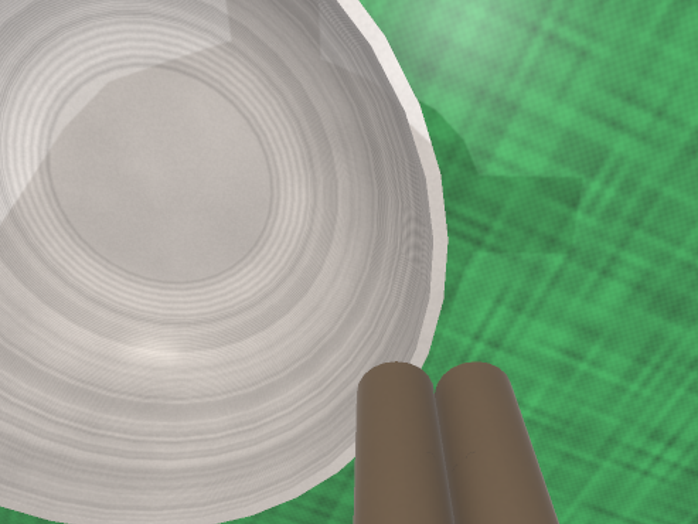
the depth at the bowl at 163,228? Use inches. 7.7 in.
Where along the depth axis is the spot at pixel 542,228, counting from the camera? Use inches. 7.5 in.
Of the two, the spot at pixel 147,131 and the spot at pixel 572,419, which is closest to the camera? The spot at pixel 147,131.
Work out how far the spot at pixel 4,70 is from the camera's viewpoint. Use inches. 6.9 in.
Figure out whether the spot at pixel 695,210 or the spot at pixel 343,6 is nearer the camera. The spot at pixel 343,6.
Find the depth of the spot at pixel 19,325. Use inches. 7.7 in.
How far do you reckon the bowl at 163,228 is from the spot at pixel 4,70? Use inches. 2.3 in.
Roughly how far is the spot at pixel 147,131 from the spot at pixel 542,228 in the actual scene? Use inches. 4.7 in.
